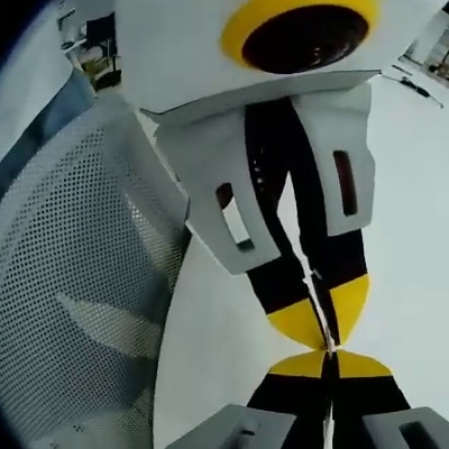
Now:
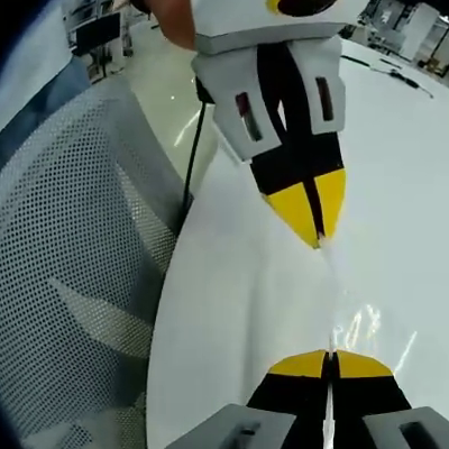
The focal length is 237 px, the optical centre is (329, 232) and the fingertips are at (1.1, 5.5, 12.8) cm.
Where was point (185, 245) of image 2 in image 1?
[194, 256]
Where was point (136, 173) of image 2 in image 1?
[139, 195]
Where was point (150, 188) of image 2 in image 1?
[156, 206]
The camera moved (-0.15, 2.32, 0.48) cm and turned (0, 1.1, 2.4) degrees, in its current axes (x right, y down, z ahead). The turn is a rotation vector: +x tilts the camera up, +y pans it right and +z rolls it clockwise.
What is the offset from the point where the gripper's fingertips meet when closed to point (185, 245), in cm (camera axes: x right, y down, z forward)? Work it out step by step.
In image 1: (194, 256)
Lens distortion: too large to triangulate
Estimated depth ≈ 19.2 cm
Right of the camera ≈ -13.4 cm
Down from the camera ≈ 1.2 cm
From the fingertips = (right, down, depth) − fingertips = (-13.4, 1.2, 19.2) − (1.1, 5.5, 12.8) = (-14.5, -4.3, 6.4) cm
Between the fingers? no
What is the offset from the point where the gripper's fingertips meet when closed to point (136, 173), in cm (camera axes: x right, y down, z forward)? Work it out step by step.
In image 1: (139, 195)
Lens distortion: too large to triangulate
Estimated depth ≈ 15.5 cm
Right of the camera ≈ -17.3 cm
Down from the camera ≈ -5.3 cm
From the fingertips = (right, down, depth) − fingertips = (-17.3, -5.3, 15.5) − (1.1, 5.5, 12.8) = (-18.4, -10.8, 2.7) cm
Between the fingers? no
